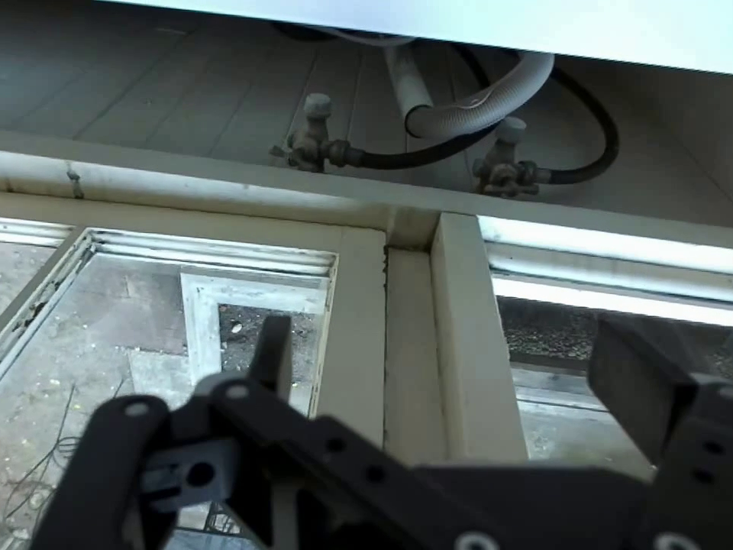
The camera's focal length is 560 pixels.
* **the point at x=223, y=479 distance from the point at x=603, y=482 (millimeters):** 72
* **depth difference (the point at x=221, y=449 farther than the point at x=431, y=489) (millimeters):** 31
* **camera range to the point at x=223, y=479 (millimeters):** 114
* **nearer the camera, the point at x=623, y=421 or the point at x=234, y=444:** point at x=234, y=444
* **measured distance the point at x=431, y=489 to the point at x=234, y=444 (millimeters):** 47
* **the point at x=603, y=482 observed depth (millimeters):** 96
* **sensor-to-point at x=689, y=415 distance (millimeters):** 106
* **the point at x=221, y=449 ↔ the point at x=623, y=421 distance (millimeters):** 101
